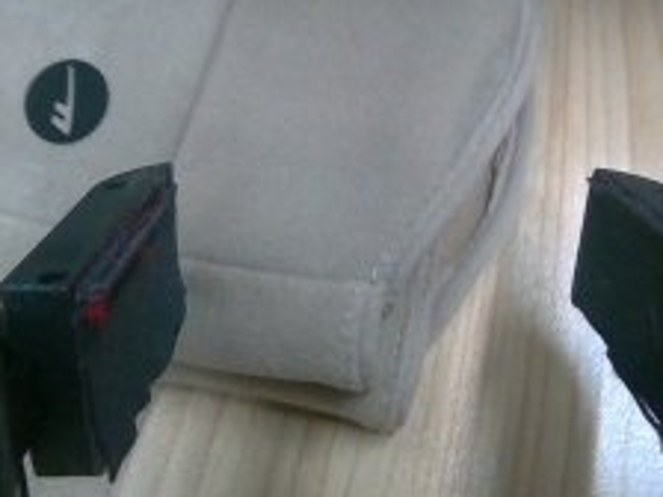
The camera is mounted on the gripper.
From the lens, the round dark logo is about 5 inches away.
The fabric lies at roughly 5 inches from the camera.
The direct distance between the fabric near (309,78) and the round dark logo near (69,93) works out to 2 inches.
